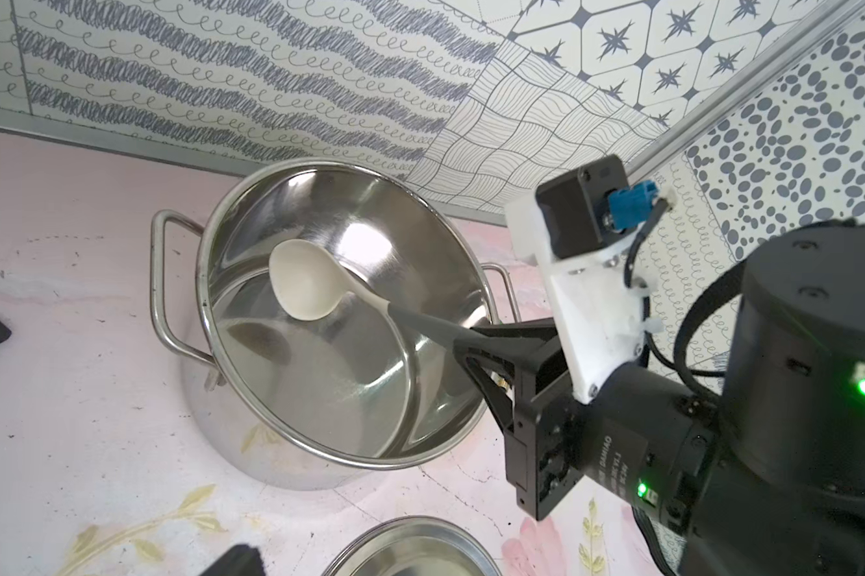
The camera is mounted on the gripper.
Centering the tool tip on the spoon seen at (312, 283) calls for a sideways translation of 15.5cm left.
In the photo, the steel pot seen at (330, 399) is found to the left of the gripper.
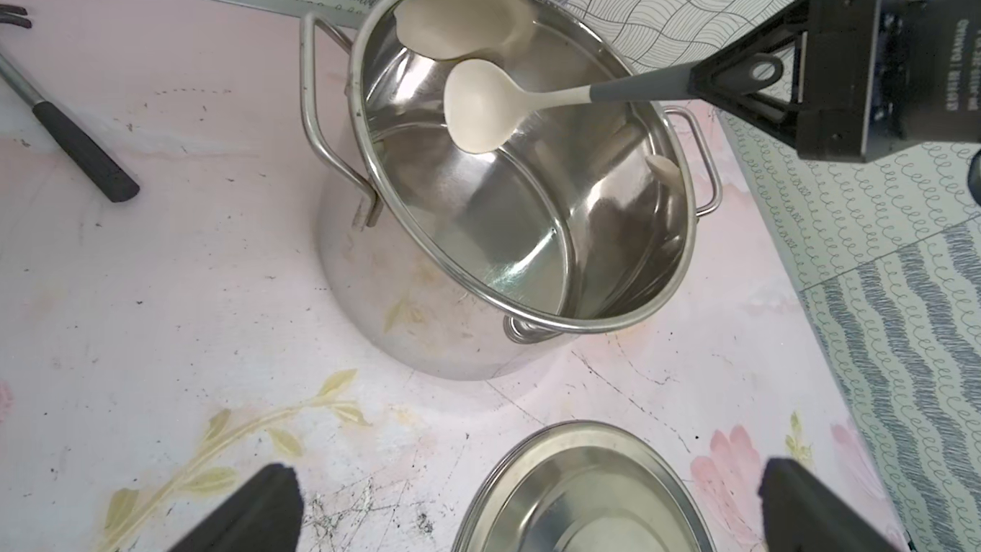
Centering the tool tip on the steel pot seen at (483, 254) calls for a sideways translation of 4.3cm left.
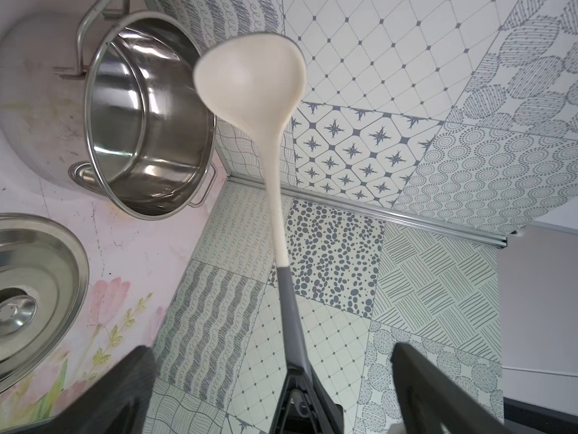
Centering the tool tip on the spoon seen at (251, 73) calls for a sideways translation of 1.4cm left.
